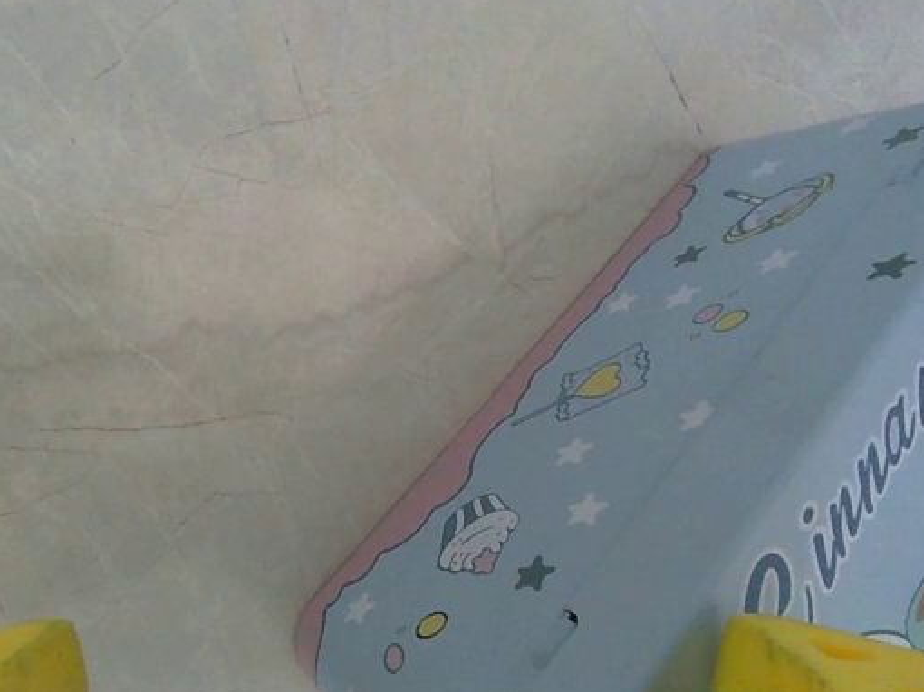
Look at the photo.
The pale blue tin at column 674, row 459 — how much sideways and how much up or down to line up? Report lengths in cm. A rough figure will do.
Right 4cm, up 1cm.

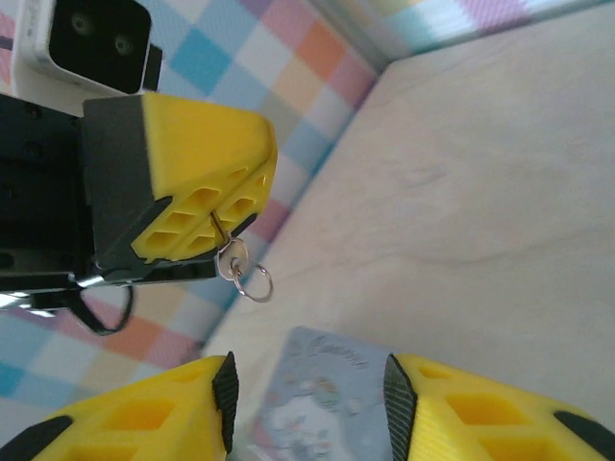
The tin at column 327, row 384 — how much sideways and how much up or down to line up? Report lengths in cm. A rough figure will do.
Right 2cm, down 20cm.

